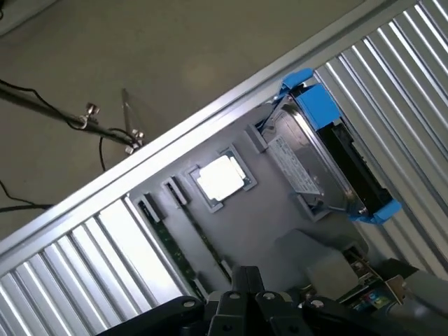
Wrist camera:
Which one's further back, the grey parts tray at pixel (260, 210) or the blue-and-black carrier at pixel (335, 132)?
the grey parts tray
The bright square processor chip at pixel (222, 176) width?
51 millimeters
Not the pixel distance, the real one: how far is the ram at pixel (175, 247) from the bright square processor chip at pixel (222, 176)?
98 millimeters
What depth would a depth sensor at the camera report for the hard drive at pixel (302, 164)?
232 millimeters
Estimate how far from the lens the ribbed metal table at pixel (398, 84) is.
345 millimeters
